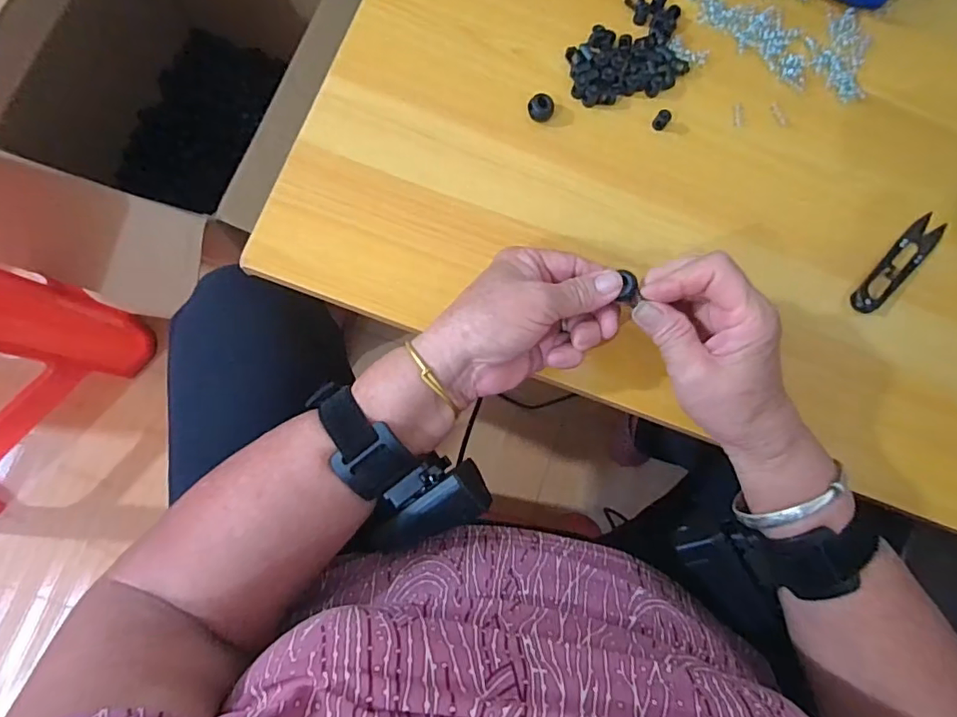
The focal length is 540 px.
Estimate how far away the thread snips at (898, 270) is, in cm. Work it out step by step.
Opposite edges: (932, 214), (851, 307)
Physical size ≈ 8.7 cm
Size in the image = sqrt((932 - 851)^2 + (307 - 214)^2) = 123 px
Depth = focal length * physical size / size in the image = 540 * 8.7 / 123 = 38.2 cm
